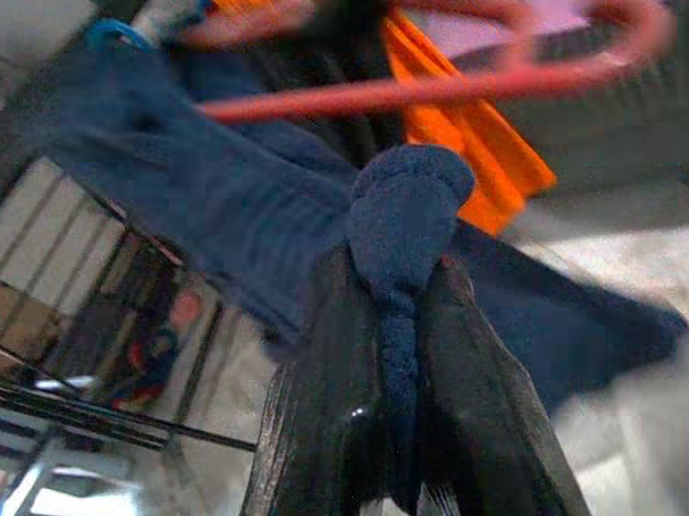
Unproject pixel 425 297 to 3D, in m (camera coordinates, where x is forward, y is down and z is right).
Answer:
(0.073, 0.006, 0.013)

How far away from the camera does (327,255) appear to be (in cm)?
8.8

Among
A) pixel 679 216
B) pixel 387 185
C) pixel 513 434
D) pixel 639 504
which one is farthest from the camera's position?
pixel 679 216

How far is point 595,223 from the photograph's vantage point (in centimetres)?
91.6

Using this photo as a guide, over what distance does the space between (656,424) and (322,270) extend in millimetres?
808

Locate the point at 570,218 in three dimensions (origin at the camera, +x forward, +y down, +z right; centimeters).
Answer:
(95.8, -8.3, 47.6)

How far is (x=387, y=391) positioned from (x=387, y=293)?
0.016 m

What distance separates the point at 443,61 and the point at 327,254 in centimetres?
60.4

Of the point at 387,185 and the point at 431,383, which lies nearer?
the point at 431,383

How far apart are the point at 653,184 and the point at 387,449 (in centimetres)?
100.7

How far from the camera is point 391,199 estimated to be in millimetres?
82

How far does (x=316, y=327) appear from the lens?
6.8 centimetres

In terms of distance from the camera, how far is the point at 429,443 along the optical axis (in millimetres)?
62

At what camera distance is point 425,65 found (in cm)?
59.1

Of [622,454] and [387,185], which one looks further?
[622,454]

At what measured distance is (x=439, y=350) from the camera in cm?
6.4

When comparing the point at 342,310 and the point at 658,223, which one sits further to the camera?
the point at 658,223

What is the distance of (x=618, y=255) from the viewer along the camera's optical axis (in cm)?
85.8

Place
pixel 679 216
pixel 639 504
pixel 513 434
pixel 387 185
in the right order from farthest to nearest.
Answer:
pixel 679 216
pixel 639 504
pixel 387 185
pixel 513 434

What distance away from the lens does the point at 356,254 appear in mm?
80

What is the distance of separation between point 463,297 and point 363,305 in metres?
0.016

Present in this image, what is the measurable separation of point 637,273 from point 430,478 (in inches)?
36.17

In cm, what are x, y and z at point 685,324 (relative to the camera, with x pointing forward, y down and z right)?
(18.4, 2.7, 13.8)
